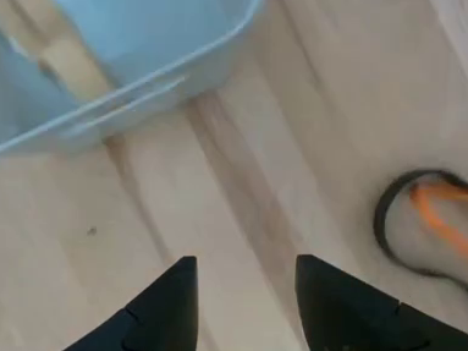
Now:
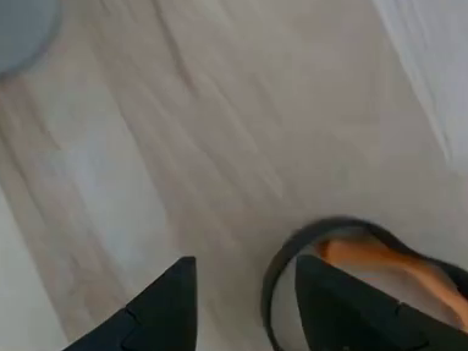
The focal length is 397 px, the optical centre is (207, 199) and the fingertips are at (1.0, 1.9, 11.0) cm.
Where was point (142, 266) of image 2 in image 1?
[297, 204]
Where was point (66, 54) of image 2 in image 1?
[244, 76]
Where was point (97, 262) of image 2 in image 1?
[268, 203]
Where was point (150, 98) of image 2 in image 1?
[297, 100]
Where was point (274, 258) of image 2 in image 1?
[381, 197]
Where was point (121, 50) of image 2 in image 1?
[278, 71]
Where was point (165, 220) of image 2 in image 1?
[309, 176]
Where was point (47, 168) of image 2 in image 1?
[236, 148]
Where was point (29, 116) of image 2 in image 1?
[223, 117]
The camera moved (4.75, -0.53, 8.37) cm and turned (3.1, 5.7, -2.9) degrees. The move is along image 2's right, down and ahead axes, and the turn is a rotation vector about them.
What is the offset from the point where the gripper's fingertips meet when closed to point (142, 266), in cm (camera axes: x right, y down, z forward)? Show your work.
Match in image 1: (297, 204)
Lens distortion: small
With the camera's turn undone = (297, 204) rotated by (-3.1, -5.7, 2.9) degrees = (256, 229)
Parallax in x = 256 - 142 = 114 px
Pixels from centre = 256 - 207 = 49 px
Depth = (focal length * move right - pixels from centre * move ahead) / parallax = (397 * 4.75 - 49 * 8.37) / 114 = (1885.75 - 410.13) / 114 = 1475.62 / 114 = 12.9 cm
Right of the camera = (x - centre x) * depth / focal length = (142 - 207) * 12.9 / 397 = -2.1 cm
Down from the camera = (y - centre y) * depth / focal length = (266 - 199) * 12.9 / 397 = 2.2 cm
From the fingertips = (right, down, depth) - fingertips = (-2.1, 2.2, 12.9) - (1.0, 1.9, 11.0) = (-3.1, 0.3, 1.9) cm
Between the fingers? no
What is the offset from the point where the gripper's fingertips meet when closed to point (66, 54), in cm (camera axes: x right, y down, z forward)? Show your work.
Match in image 1: (244, 76)
Lens distortion: small
With the camera's turn undone = (244, 76) rotated by (-3.1, -5.7, 2.9) degrees = (210, 101)
Parallax in x = 210 - 66 = 144 px
Pixels from centre = 210 - 207 = 3 px
Depth = (focal length * move right - pixels from centre * move ahead) / parallax = (397 * 4.75 - 3 * 8.37) / 144 = (1885.75 - 25.11) / 144 = 1860.64 / 144 = 12.9 cm
Right of the camera = (x - centre x) * depth / focal length = (66 - 207) * 12.9 / 397 = -4.6 cm
Down from the camera = (y - centre y) * depth / focal length = (54 - 199) * 12.9 / 397 = -4.7 cm
From the fingertips = (right, down, depth) - fingertips = (-4.6, -4.7, 12.9) - (1.0, 1.9, 11.0) = (-5.6, -6.6, 1.9) cm
Between the fingers? no
